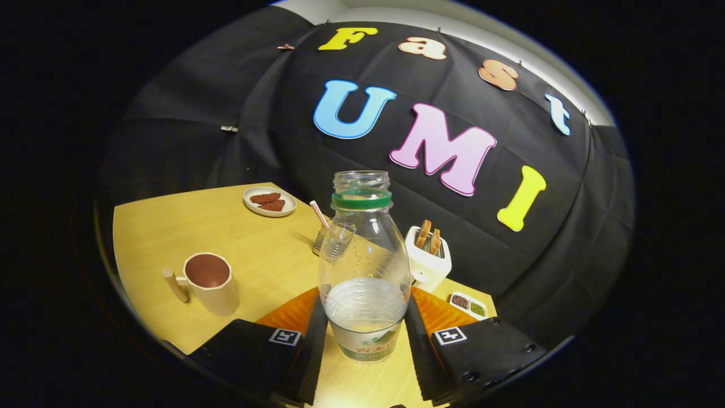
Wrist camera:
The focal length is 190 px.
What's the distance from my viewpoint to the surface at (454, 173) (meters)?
About 0.627 m
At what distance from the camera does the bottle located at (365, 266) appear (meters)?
About 0.094 m
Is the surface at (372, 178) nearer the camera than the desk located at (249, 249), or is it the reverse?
The surface at (372, 178)
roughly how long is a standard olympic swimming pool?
50 metres
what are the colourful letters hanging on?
a black cloth backdrop
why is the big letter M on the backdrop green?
The M isn't green, it's pink/purple.
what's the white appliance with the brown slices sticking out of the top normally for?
It looks like a toaster, which is used for toasting slices of bread.
